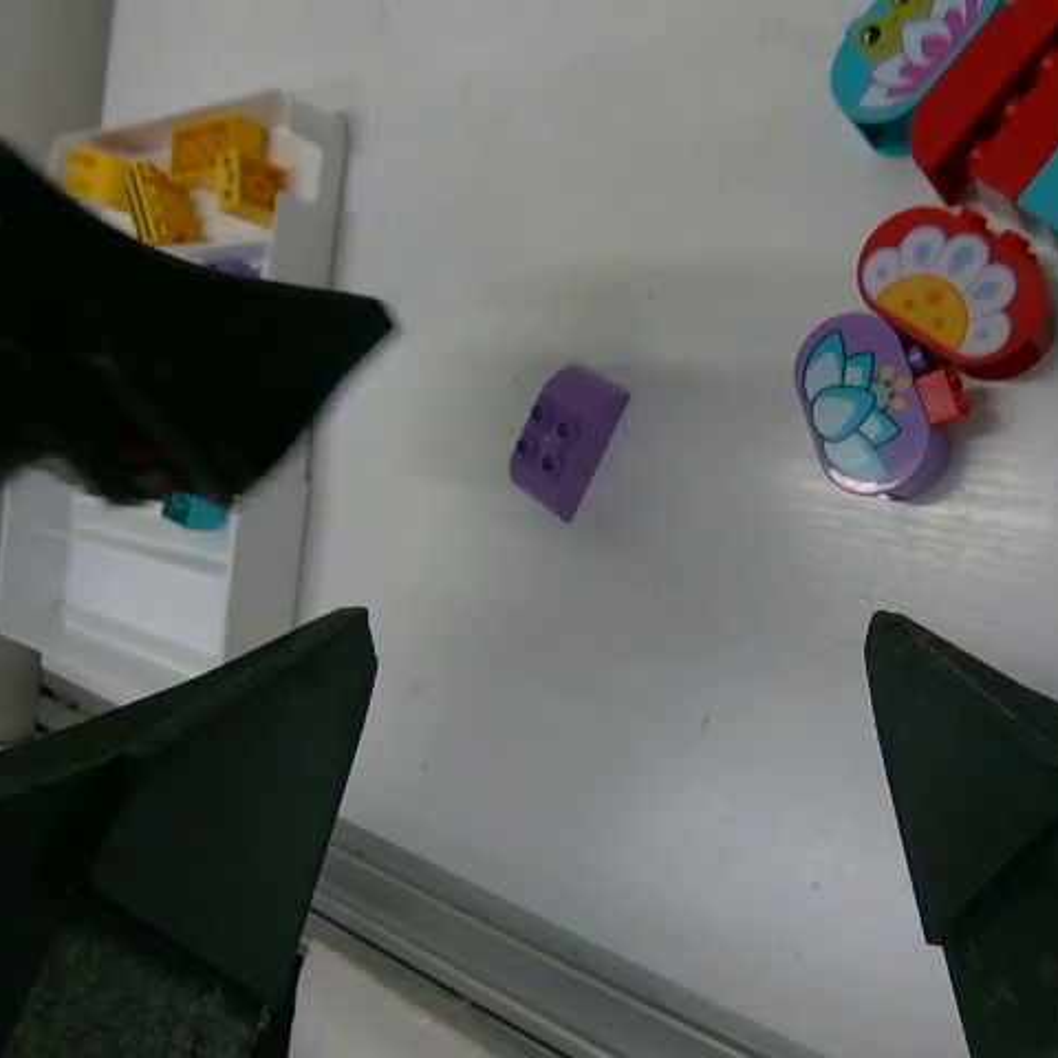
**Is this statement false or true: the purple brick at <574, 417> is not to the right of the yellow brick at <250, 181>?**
False.

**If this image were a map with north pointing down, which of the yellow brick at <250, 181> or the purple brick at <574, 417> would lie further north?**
The purple brick.

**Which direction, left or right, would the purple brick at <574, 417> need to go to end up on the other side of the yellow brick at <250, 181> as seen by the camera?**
Left.

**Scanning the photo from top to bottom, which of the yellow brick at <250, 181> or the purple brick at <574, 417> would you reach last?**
The purple brick.

